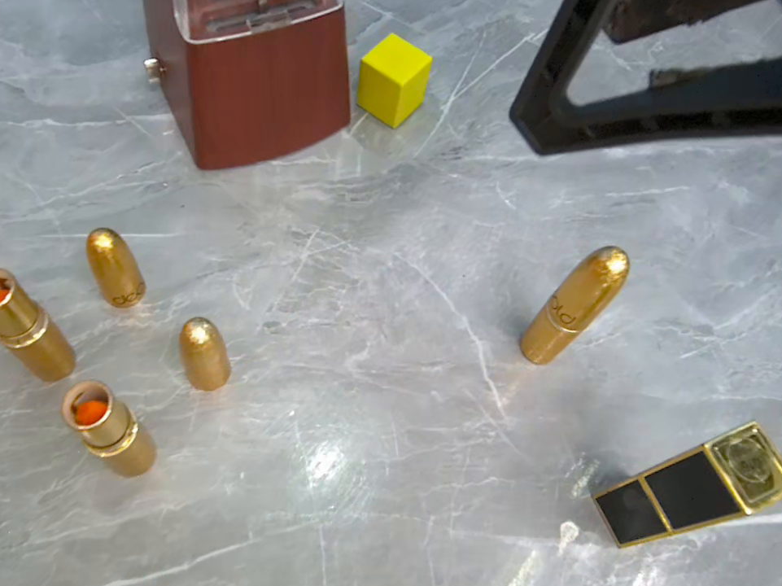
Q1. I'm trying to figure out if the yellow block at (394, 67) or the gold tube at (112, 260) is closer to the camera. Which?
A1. the gold tube

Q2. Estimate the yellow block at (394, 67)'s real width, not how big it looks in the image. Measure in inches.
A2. 1.6 in

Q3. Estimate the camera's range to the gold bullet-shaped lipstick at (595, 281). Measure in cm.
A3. 20.9 cm

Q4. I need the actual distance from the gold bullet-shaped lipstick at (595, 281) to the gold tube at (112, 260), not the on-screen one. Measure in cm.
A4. 19.7 cm

